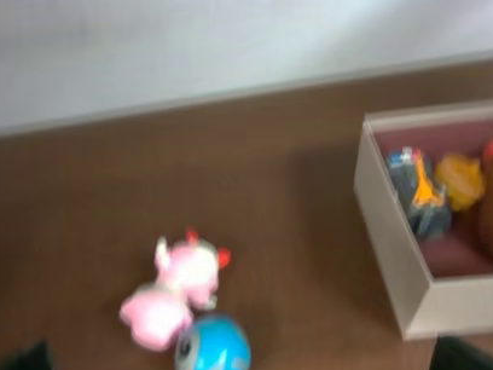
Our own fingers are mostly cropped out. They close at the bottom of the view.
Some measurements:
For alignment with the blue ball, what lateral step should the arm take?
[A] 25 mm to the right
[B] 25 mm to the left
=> B
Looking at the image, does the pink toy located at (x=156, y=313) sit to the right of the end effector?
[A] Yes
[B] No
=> B
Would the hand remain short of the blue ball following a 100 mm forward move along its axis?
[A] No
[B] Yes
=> B
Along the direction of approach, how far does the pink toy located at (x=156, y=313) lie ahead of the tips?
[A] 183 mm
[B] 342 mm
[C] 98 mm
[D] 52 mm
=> A
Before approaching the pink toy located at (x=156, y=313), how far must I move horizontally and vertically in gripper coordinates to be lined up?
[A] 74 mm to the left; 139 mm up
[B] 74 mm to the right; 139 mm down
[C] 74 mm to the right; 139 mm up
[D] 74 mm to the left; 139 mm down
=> D
